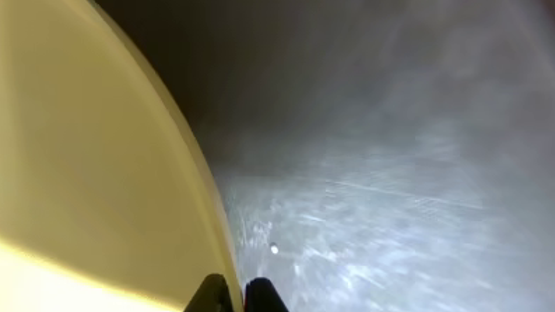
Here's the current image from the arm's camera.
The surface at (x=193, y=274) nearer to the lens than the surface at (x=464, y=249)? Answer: Yes.
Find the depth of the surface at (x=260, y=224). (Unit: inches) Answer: 5.7in.
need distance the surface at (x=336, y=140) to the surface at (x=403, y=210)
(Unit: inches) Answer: 1.2in or so.
